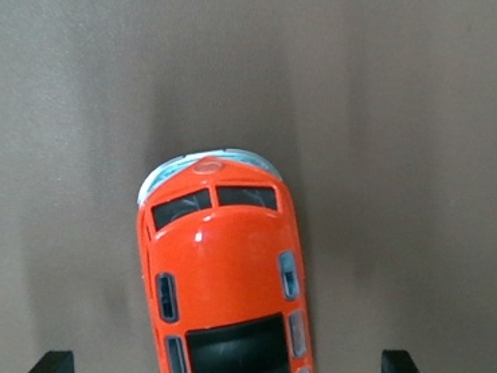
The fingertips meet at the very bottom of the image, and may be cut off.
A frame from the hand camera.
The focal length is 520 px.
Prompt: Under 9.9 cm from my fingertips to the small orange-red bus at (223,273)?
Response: yes

